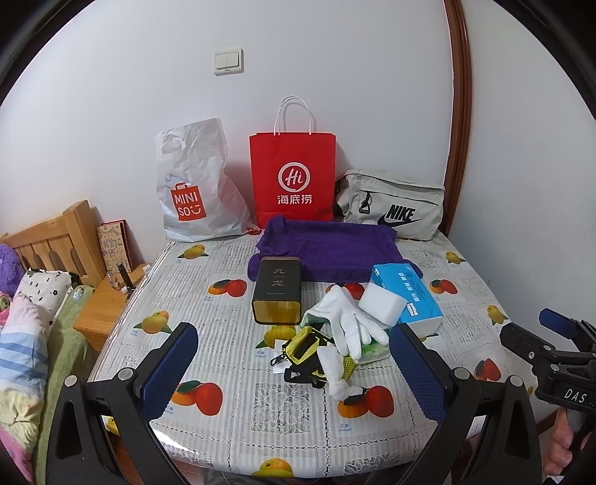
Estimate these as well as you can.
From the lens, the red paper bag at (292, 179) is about 59.1 centimetres away.
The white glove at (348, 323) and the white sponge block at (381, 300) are 8.7 centimetres apart.
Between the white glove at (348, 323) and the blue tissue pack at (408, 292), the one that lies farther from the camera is the blue tissue pack.
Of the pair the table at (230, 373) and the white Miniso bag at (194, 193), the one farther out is the white Miniso bag.
